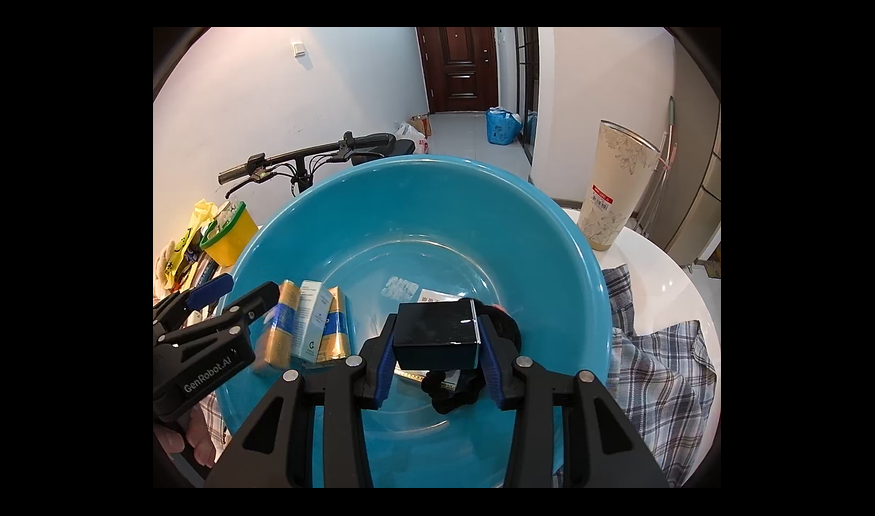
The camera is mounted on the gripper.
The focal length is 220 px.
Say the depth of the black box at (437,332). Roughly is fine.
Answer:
approx. 99 millimeters
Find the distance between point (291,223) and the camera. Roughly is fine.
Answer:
approx. 221 millimeters
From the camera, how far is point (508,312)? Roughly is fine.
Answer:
approx. 195 millimeters
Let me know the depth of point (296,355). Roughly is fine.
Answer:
approx. 151 millimeters
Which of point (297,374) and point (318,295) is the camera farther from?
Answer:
point (318,295)
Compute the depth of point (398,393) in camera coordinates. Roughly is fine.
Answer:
approx. 173 millimeters
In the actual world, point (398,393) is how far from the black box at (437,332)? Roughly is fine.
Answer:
approx. 119 millimeters
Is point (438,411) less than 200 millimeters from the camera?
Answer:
yes
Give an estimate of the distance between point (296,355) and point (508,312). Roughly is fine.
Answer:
approx. 199 millimeters
